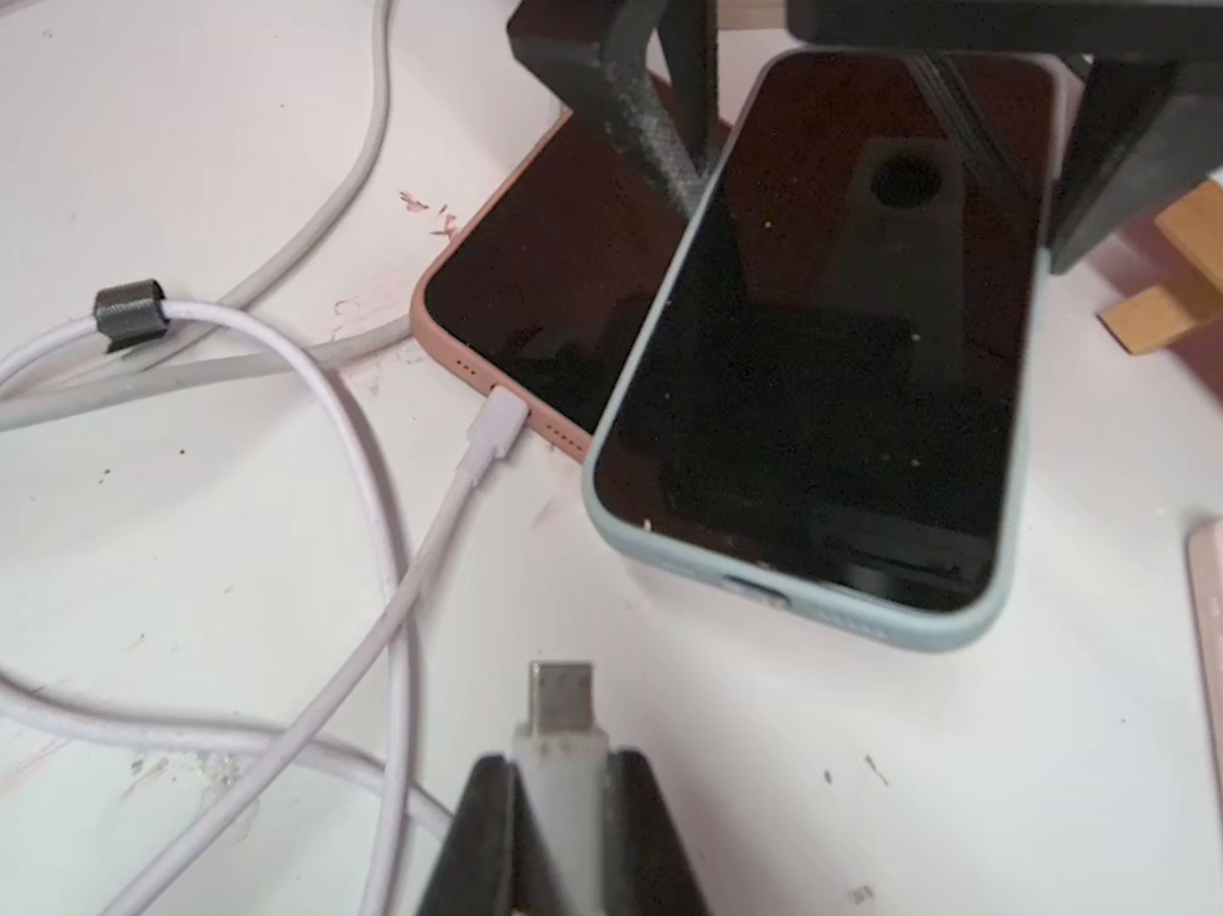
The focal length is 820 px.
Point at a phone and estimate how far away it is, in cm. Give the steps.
Location: (803, 464)
Endpoints: (647, 316), (1024, 359)
Size in the image = √((1024 − 647)² + (359 − 316)²) = 379 px
True size ≈ 6.9 cm
Depth = focal length × true size / size in the image = 820 × 6.9 / 379 = 14.9 cm
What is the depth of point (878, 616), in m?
0.125
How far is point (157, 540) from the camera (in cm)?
17.0
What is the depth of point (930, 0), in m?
0.113
